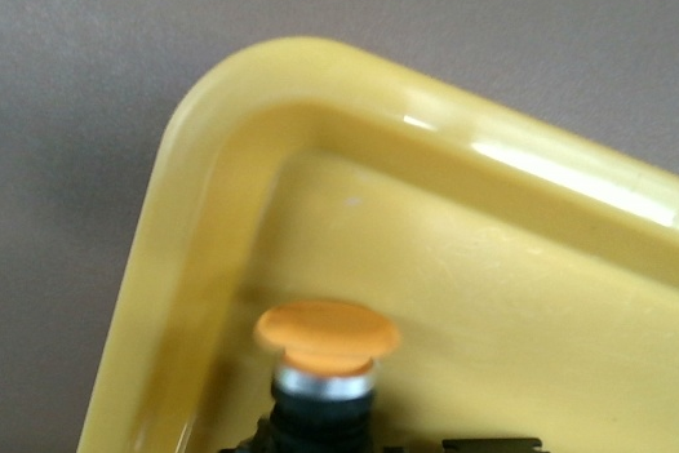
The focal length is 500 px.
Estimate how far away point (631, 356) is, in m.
0.155
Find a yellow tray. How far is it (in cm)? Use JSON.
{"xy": [564, 284], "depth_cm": 15.1}
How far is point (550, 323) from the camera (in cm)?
15.4
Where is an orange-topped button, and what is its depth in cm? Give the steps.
Location: (325, 338)
Endpoints: (257, 338), (399, 338)
Size in pixels = 399 - 257 = 142 px
Physical size ≈ 3.8 cm
Distance = focal length · physical size / size in pixels = 500 · 3.8 / 142 = 13.4 cm
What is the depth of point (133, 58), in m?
0.144
